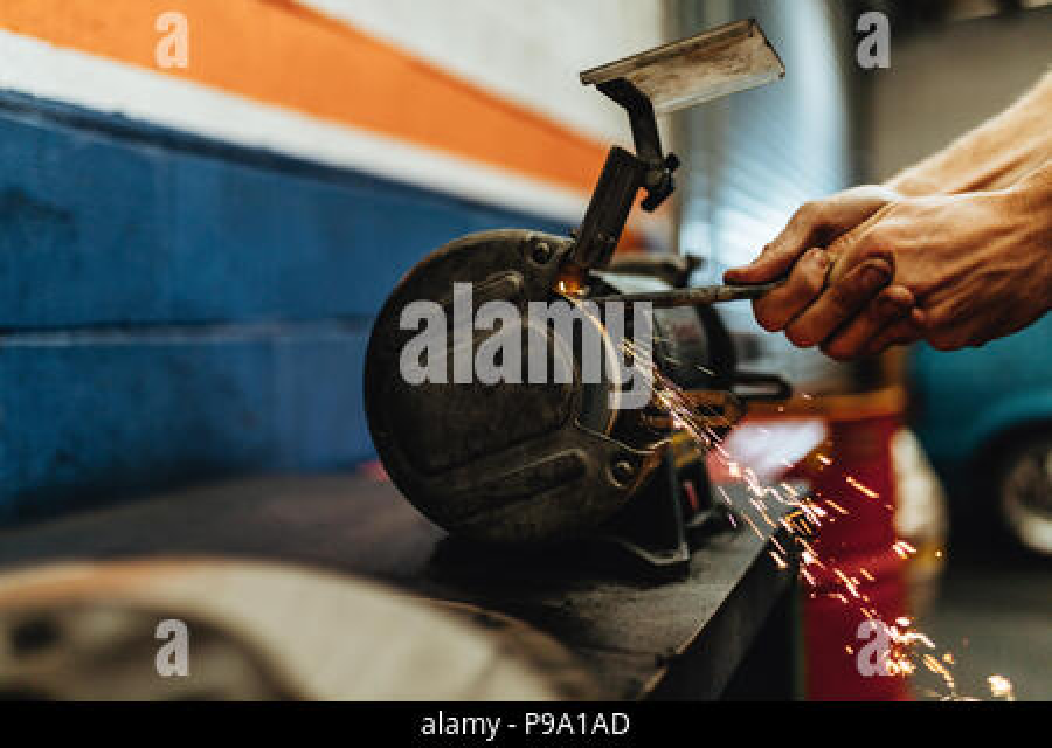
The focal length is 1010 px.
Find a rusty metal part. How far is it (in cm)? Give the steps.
Pixel: (697, 68)
Endpoints: (583, 82), (777, 54)
Size in pixels = √((777 − 583)² + (82 − 54)²) = 196 px
Physical size ≈ 11.5 cm
Distance from the camera = focal length × physical size / size in pixels = 1010 × 11.5 / 196 = 59.3 cm
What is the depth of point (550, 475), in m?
0.595
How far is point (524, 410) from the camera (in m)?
0.598
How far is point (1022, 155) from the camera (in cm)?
85.3
